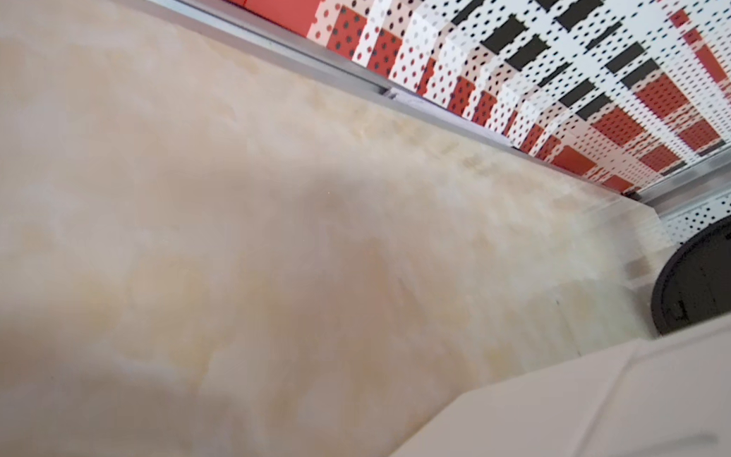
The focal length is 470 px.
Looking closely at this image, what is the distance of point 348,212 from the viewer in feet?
0.622

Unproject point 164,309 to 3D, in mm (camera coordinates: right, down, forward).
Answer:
(-50, 19, 111)

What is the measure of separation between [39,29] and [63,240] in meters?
0.062

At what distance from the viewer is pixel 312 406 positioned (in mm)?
133

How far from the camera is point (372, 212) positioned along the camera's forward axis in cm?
20.2

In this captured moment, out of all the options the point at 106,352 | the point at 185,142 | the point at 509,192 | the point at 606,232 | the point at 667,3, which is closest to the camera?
the point at 106,352

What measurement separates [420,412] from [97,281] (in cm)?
11.5

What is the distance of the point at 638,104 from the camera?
18.45 inches

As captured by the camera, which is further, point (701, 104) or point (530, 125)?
point (701, 104)

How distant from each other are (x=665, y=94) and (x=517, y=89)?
14.7 centimetres

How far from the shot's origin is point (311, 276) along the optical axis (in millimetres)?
157

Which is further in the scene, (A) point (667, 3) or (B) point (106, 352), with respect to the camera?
(A) point (667, 3)

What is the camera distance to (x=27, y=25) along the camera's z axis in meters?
0.119

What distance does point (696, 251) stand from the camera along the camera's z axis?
0.424 m

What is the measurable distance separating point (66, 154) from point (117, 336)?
47 millimetres

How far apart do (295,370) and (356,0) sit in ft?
0.676

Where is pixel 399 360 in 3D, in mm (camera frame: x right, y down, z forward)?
(11, 44, 171)

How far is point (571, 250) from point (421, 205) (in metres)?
0.161

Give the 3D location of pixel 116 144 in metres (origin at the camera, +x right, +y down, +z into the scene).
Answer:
(-0.068, -0.022, 0.123)

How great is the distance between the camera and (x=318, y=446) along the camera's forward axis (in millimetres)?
128

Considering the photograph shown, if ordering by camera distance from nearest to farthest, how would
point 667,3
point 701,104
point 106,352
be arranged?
point 106,352 → point 667,3 → point 701,104

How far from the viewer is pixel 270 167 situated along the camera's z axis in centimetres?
16.7

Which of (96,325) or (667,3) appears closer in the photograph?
(96,325)
